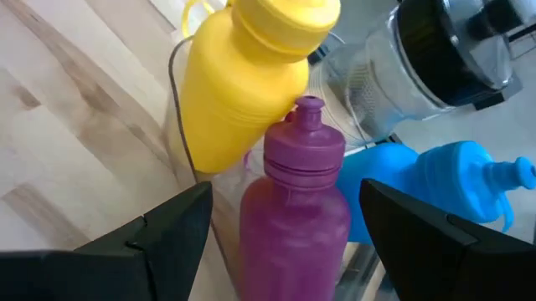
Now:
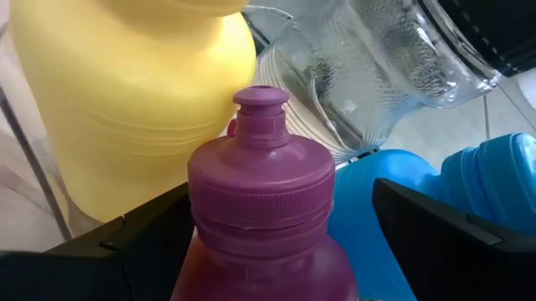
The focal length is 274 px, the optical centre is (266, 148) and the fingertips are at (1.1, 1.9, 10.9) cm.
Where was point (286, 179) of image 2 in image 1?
[317, 146]
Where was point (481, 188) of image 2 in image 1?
[435, 171]
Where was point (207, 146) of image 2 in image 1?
[275, 125]
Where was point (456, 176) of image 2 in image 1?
[423, 163]
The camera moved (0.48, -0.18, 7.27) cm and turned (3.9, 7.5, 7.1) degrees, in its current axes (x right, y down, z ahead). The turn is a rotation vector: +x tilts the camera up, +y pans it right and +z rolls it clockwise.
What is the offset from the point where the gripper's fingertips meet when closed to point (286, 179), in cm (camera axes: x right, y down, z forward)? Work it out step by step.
Same point in image 1: (317, 146)
Lens distortion: small
Without the rotation = (317, 146) rotated by (-3.9, -7.5, -7.1) degrees = (281, 161)
Shift in y = 161 − 179 = -18 px
Pixels from centre = 161 − 148 = 13 px
Depth = (focal length × move down − pixels from centre × move ahead) / shift = (274 × (-0.18) − 13 × 7.27) / (-18) = (-49.32 − 94.51) / (-18) = -143.83 / (-18) = 8.0 cm
Right of the camera = (x − centre x) × depth / focal length = (286 − 266) × 8.0 / 274 = 0.6 cm
Down from the camera = (y − centre y) × depth / focal length = (179 − 148) × 8.0 / 274 = 0.9 cm
From the fingertips = (right, down, depth) − fingertips = (0.6, 0.9, 8.0) − (1.1, 1.9, 10.9) = (-0.5, -1.0, -2.9) cm
Between the fingers? no
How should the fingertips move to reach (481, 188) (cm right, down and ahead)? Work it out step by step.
Same point in image 1: (435, 171)
Lens distortion: small
Without the rotation = (435, 171) rotated by (-3.9, -7.5, -7.1) degrees = (392, 170)
Shift in x = 392 − 481 = -89 px
Pixels from centre = 392 − 266 = 126 px
Depth = (focal length × move right − pixels from centre × move ahead) / shift = (274 × 0.48 − 126 × 7.27) / (-89) = (131.52 − 916.02) / (-89) = -784.5 / (-89) = 8.8 cm
Right of the camera = (x − centre x) × depth / focal length = (481 − 266) × 8.8 / 274 = 6.9 cm
Down from the camera = (y − centre y) × depth / focal length = (188 − 148) × 8.8 / 274 = 1.3 cm
From the fingertips = (right, down, depth) − fingertips = (6.9, 1.3, 8.8) − (1.1, 1.9, 10.9) = (5.8, -0.6, -2.1) cm
Between the fingers? no
